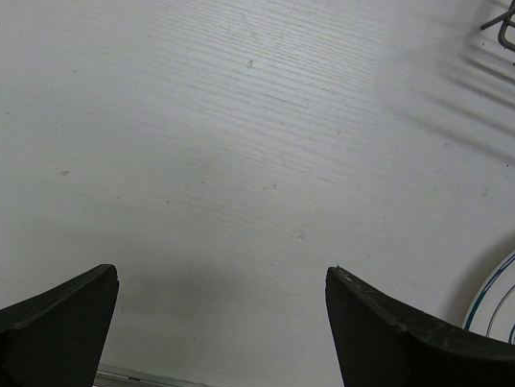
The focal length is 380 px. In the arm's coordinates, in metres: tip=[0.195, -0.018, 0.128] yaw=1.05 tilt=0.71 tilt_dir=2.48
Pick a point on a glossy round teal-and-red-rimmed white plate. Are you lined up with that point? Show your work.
Glossy round teal-and-red-rimmed white plate: at (506, 311)
Going straight down, the gripper lands at: (206, 225)
Error right in the picture ≈ 0.239 m
Error up in the picture ≈ -0.073 m
Picture right, in the arm's axes = (cos(yaw), sin(yaw)) = (cos(1.05), sin(1.05)) = (0.498, 0.867)
Picture up, in the arm's axes = (-sin(yaw), cos(yaw)) = (-0.867, 0.498)
Move = error right × picture right + error up × picture up = 0.239 × (0.498, 0.867) + (-0.073) × (-0.867, 0.498) = (0.182, 0.171) m
Target = tip + move = (0.195, -0.018) + (0.182, 0.171) = (0.377, 0.153) m
Distance to move = √(0.182² + 0.171²) = 0.250 m
Lined up (within 0.02 m)? 0.250 ≥ 0.02, so no
